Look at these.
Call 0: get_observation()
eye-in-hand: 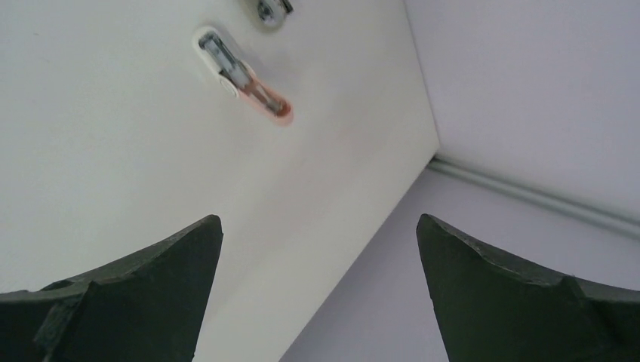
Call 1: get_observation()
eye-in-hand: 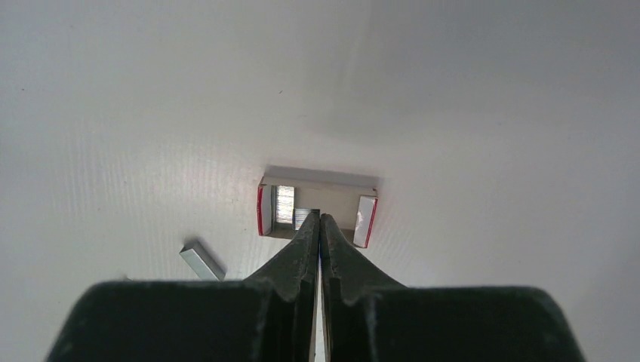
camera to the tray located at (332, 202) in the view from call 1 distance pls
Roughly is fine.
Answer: around 0.20 m
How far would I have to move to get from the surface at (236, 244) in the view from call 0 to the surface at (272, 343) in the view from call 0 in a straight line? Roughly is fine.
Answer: around 0.21 m
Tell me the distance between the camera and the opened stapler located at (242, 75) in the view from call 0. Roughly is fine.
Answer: around 0.31 m
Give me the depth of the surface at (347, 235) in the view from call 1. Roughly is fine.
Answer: around 0.21 m
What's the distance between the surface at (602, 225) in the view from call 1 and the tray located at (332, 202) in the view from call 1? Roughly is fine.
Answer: around 0.16 m
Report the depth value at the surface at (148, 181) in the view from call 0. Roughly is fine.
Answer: around 0.30 m
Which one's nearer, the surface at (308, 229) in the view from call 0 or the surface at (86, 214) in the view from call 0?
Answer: the surface at (86, 214) in the view from call 0
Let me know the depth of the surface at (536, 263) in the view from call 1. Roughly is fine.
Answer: around 0.21 m
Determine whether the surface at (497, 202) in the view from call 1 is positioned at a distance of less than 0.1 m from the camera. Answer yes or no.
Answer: no
